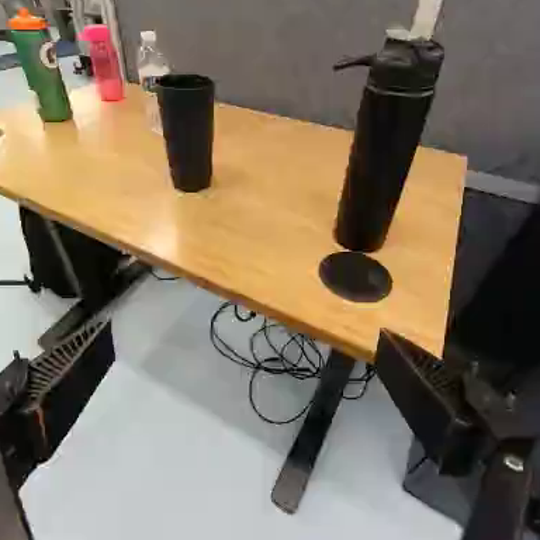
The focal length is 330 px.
Counting items across the picture from one side, which side, right or left, should you count from for the round black disc near column 355, row 276 to be counted before the green bottle near column 41, row 72? right
Suppose someone exchanges the positions of the black tapered tumbler near column 186, row 139 and the green bottle near column 41, row 72; where would the black tapered tumbler near column 186, row 139 sit relative to the green bottle near column 41, row 72 in the photo, left or right? left
Suppose both were swapped for identical balls at the same spots. Which ball would appear tinier, the black tapered tumbler near column 186, row 139 or the pink bottle near column 106, row 65? the pink bottle
To bring the round black disc near column 355, row 276 horizontally closer to the pink bottle near column 106, row 65, is moving it rightward in the image the wrong way? yes
Suppose the black tapered tumbler near column 186, row 139 and the tall black flask near column 387, row 152 swapped positions. From the camera's view, which side of the black tapered tumbler near column 186, row 139 would the tall black flask near column 387, row 152 sit on, left or right? left
If this photo were flipped upside down, would the round black disc near column 355, row 276 appear below the green bottle near column 41, row 72? no
